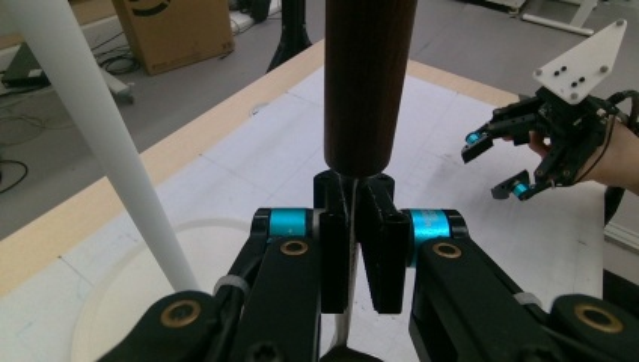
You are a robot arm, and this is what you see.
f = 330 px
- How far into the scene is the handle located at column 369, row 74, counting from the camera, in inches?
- 2.9 in
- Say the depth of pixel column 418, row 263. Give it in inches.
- 2.7 in
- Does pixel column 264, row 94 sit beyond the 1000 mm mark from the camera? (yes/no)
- no
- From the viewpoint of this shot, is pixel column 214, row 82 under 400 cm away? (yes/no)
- yes
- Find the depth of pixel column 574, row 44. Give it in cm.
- 221.5 cm
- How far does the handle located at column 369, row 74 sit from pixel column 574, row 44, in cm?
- 290.0 cm
